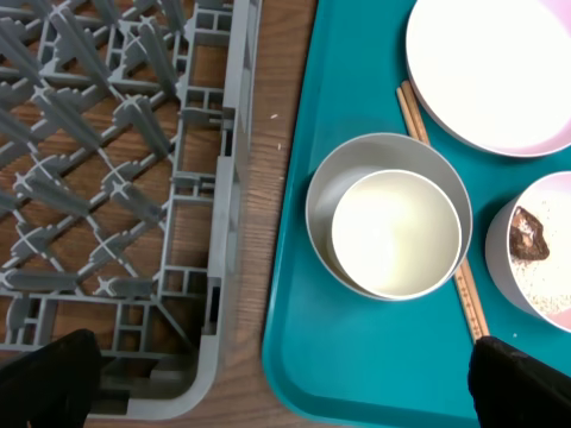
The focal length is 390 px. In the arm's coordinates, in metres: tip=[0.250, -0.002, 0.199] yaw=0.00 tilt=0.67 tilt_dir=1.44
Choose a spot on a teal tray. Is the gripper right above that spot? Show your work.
Teal tray: at (365, 357)
Spot straight below the gripper: (257, 313)
Gap right in the image ≈ 0.084 m
Gap up in the image ≈ -0.033 m
Image right, in the arm's axes = (cos(yaw), sin(yaw)) = (cos(0.00), sin(0.00)) = (1.000, 0.000)
Image up, in the arm's axes = (-sin(yaw), cos(yaw)) = (0.000, 1.000)
Move = gap right · image right + gap up · image up = 0.084 · (1.000, 0.000) + (-0.033) · (0.000, 1.000) = (0.084, -0.033) m
New position = tip + move = (0.250, -0.002) + (0.084, -0.033) = (0.334, -0.035) m
Length of the move = √(0.084² + (-0.033)²) = 0.090 m
Lined up (within 0.02 m)? 0.090 ≥ 0.02, so no
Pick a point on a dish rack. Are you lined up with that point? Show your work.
Dish rack: at (83, 170)
Spot straight below the gripper: (257, 313)
Gap right in the image ≈ -0.137 m
Gap up in the image ≈ 0.107 m
Image right, in the arm's axes = (cos(yaw), sin(yaw)) = (cos(0.00), sin(0.00)) = (1.000, 0.000)
Image up, in the arm's axes = (-sin(yaw), cos(yaw)) = (0.000, 1.000)
Move = gap right · image right + gap up · image up = -0.137 · (1.000, 0.000) + 0.107 · (0.000, 1.000) = (-0.137, 0.107) m
New position = tip + move = (0.250, -0.002) + (-0.137, 0.107) = (0.113, 0.105) m
Length of the move = √((-0.137)² + 0.107²) = 0.174 m
Lined up (within 0.02 m)? 0.174 ≥ 0.02, so no
